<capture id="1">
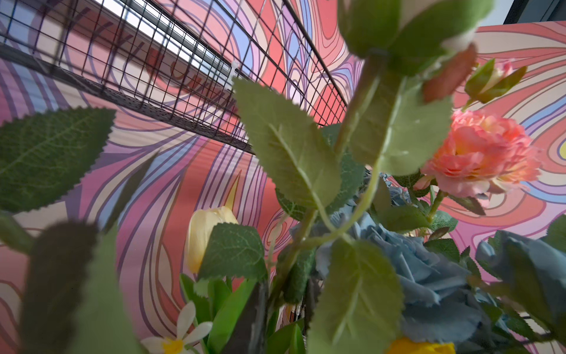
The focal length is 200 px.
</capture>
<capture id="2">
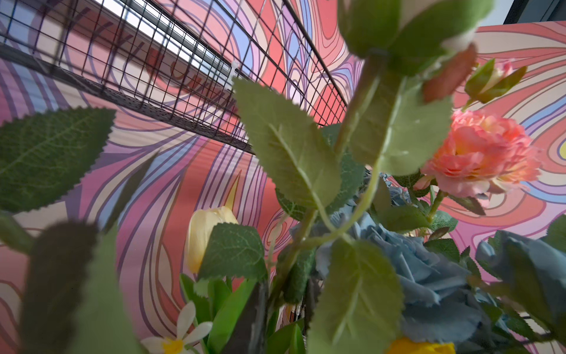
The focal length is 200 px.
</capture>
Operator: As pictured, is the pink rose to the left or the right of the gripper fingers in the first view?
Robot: right
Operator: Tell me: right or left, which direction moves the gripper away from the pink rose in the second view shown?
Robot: left
